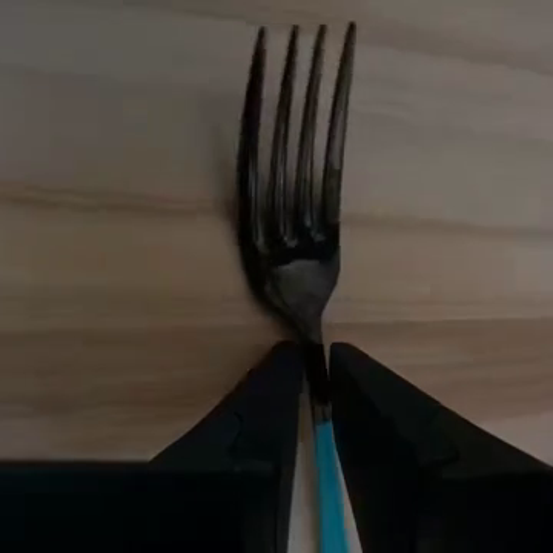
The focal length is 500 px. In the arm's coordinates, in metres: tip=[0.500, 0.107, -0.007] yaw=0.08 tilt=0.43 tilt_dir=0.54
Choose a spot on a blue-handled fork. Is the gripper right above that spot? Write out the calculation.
Blue-handled fork: pixel (300, 215)
Going straight down, the gripper lands at: (319, 368)
Gap right in the picture ~ -0.008 m
Gap up in the picture ~ 0.034 m
Picture right, in the arm's axes = (cos(yaw), sin(yaw)) = (cos(0.08), sin(0.08)) = (0.997, 0.080)
Picture up, in the arm's axes = (-sin(yaw), cos(yaw)) = (-0.080, 0.997)
Move = gap right * picture right + gap up * picture up = -0.008 * (0.997, 0.080) + 0.034 * (-0.080, 0.997) = (-0.011, 0.033) m
Target = tip + move = (0.500, 0.107) + (-0.011, 0.033) = (0.489, 0.140) m
Distance to move = sqrt((-0.011)**2 + 0.033**2) = 0.035 m
Lined up (within 0.02 m)? 0.035 >= 0.02, so no
